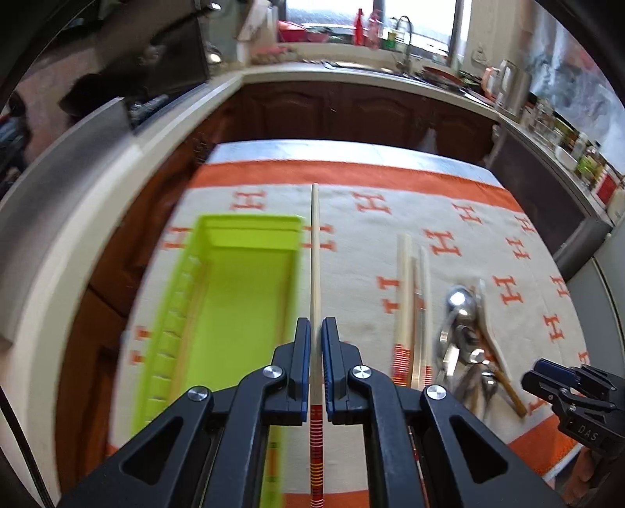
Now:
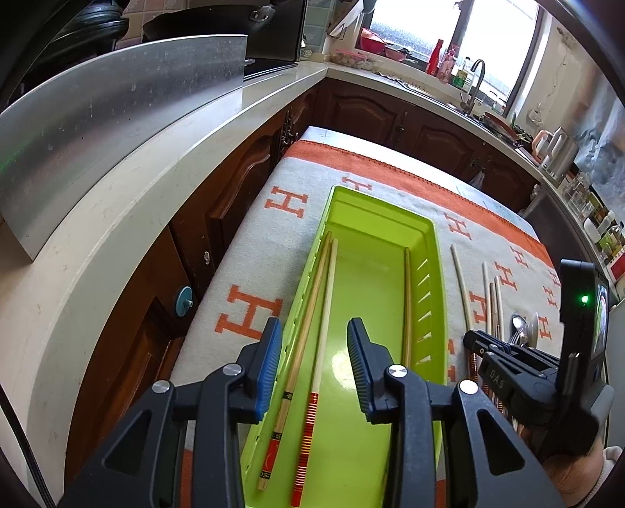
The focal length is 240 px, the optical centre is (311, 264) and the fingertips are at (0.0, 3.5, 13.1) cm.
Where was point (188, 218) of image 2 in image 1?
[107, 278]
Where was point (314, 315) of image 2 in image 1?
[193, 342]
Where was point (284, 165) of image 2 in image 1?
[183, 200]
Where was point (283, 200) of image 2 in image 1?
[177, 237]
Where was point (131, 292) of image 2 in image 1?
[74, 349]
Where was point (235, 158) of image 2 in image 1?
[139, 209]
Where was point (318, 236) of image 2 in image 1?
[179, 271]
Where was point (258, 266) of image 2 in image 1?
[155, 306]
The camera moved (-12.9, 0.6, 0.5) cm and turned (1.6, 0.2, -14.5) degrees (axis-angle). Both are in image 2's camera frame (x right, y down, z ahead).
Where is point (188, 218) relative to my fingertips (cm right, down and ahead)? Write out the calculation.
Same point in image 1: (107, 278)
Lens distortion: too large to triangulate
Depth ~ 21.5 cm
Right of the camera ~ -12.2 cm
Down from the camera ~ -4.6 cm
Offset = (right, down, depth) - fingertips = (-12.2, -4.6, 21.5) - (0.0, 3.5, 13.1) = (-12.2, -8.1, 8.4) cm
Is that point where the fingertips would close? no
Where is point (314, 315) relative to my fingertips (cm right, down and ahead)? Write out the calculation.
Same point in image 1: (193, 342)
Lens distortion: too large to triangulate
Depth ~ 19.2 cm
Right of the camera = (x - centre x) * depth / focal length = (314 - 311) * 19.2 / 240 = 0.2 cm
Down from the camera = (y - centre y) * depth / focal length = (315 - 264) * 19.2 / 240 = 4.1 cm
Offset = (right, down, depth) - fingertips = (0.2, 4.1, 19.2) - (0.0, 3.5, 13.1) = (0.2, 0.6, 6.1) cm
Is that point where the fingertips would close? no
